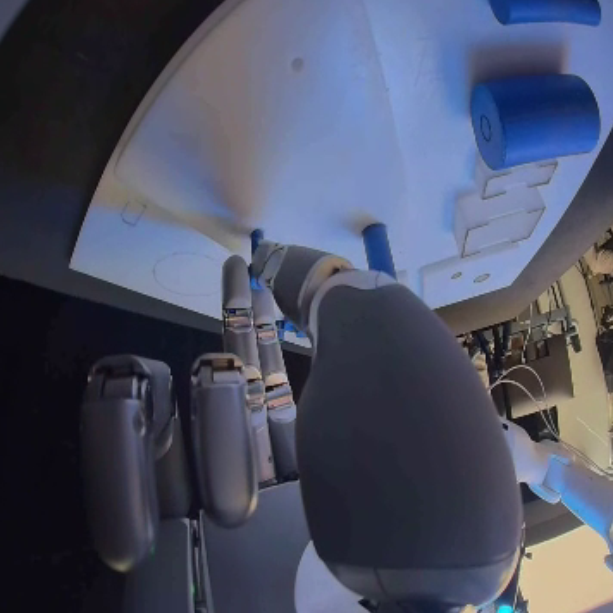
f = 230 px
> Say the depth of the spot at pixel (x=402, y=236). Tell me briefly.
The spot at pixel (x=402, y=236) appears at a camera distance of 174 millimetres.
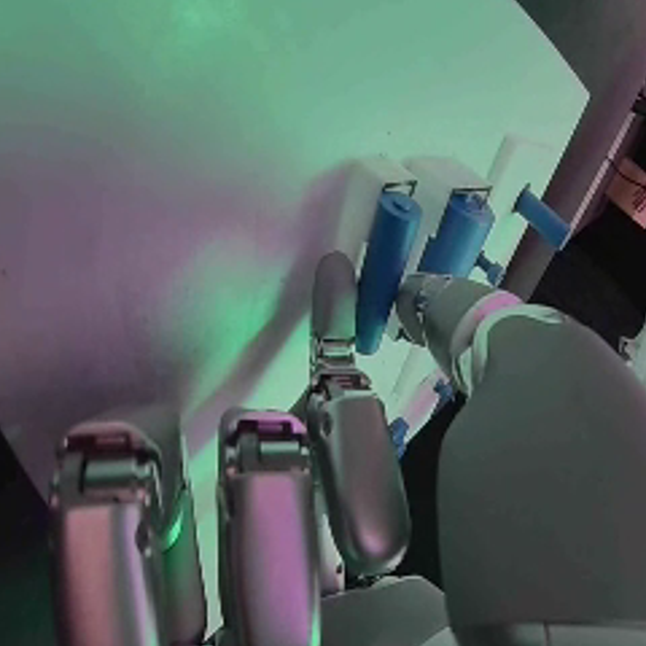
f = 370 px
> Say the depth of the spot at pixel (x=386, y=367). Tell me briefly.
The spot at pixel (x=386, y=367) appears at a camera distance of 242 millimetres.
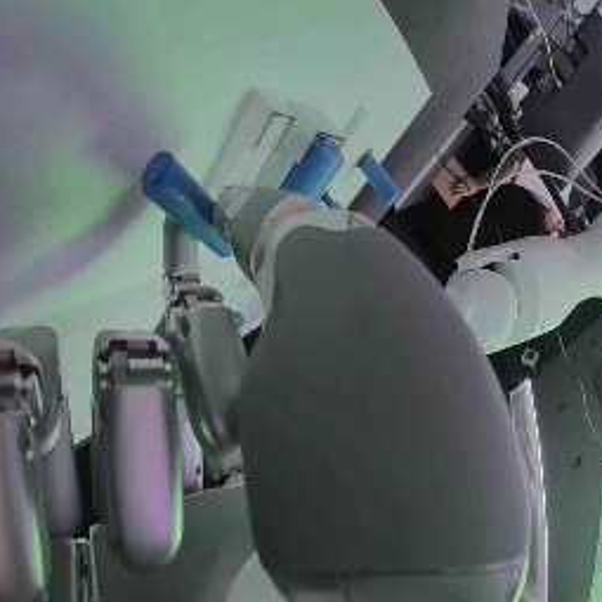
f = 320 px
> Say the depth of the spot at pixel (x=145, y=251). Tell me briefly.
The spot at pixel (x=145, y=251) appears at a camera distance of 154 millimetres.
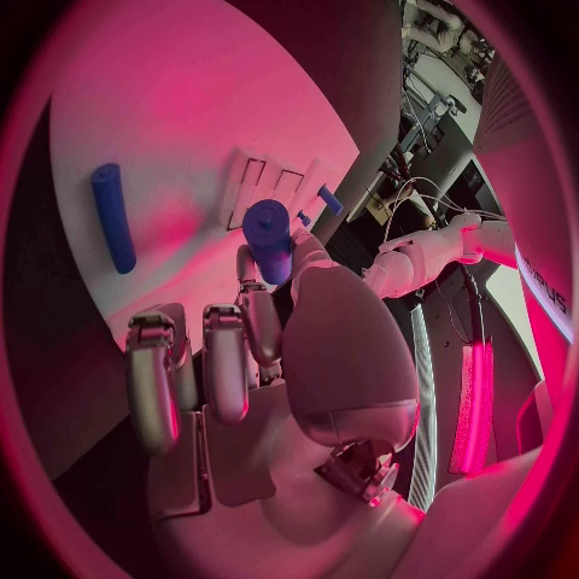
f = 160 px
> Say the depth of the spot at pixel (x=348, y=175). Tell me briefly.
The spot at pixel (x=348, y=175) appears at a camera distance of 319 millimetres.
